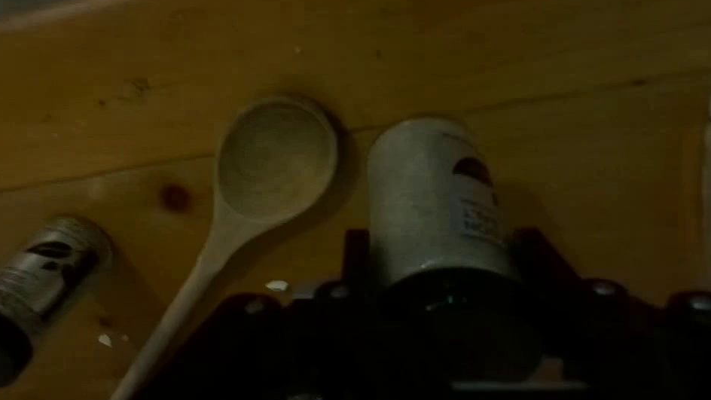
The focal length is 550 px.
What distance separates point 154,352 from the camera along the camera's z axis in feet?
1.162

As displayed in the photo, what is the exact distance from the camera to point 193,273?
31.4 centimetres

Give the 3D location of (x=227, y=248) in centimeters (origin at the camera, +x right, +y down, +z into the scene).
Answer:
(-6.9, 2.7, 29.8)

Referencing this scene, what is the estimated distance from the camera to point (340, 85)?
25.4 centimetres

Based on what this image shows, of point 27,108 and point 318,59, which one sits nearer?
point 318,59

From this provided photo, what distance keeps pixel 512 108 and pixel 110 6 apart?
18.9 centimetres

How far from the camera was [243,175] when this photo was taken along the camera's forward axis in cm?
27.9

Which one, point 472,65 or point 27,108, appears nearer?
point 472,65

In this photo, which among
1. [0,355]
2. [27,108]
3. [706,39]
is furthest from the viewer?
[27,108]

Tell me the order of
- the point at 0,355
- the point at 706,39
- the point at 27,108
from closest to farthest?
the point at 706,39 → the point at 0,355 → the point at 27,108

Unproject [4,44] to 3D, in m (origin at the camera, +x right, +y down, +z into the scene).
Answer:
(-0.175, -0.077, 0.271)

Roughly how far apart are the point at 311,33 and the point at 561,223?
5.90 inches

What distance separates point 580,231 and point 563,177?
0.032m

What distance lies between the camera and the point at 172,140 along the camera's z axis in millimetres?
283

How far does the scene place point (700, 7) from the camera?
0.215 m

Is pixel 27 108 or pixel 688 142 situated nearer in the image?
pixel 688 142

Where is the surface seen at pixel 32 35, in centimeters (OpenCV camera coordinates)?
(-15.8, -8.0, 26.6)

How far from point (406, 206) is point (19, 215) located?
27.0 centimetres

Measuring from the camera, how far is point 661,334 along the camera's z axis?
10.5 cm

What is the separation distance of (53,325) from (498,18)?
0.843 feet

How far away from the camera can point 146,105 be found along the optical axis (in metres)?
0.276

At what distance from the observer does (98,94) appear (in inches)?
10.90

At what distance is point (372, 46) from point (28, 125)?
192 millimetres
